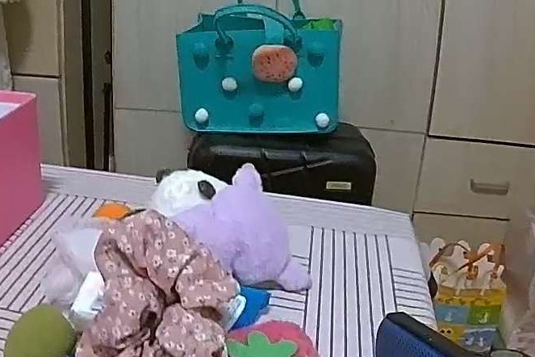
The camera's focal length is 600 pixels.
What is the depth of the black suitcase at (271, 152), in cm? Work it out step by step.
Actual size ≈ 34.5 cm
Edge pixels: (191, 142), (375, 166)
Size in the image = sqrt((375 - 191)^2 + (166 - 142)^2) = 186 px
Depth = focal length * actual size / size in the image = 600 * 34.5 / 186 = 111.3 cm
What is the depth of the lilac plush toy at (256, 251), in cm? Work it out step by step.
Actual size ≈ 8.9 cm
Edge pixels: (215, 195), (284, 288)
Size in the image = sqrt((284 - 215)^2 + (288 - 195)^2) = 116 px
Depth = focal length * actual size / size in the image = 600 * 8.9 / 116 = 46.0 cm
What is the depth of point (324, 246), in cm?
51.4
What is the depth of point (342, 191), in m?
1.079
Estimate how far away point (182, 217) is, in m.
0.426
